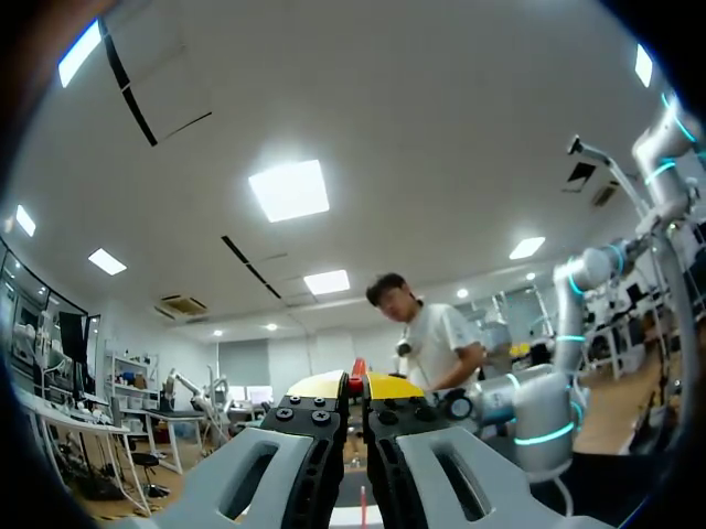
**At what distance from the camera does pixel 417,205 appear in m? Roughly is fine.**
Approx. 2.3 m.

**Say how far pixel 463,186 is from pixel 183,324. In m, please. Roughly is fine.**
Approx. 5.3 m.

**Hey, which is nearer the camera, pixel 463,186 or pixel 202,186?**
Pixel 202,186.

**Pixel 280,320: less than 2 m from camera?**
No.

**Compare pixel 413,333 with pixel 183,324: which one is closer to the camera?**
Pixel 413,333.

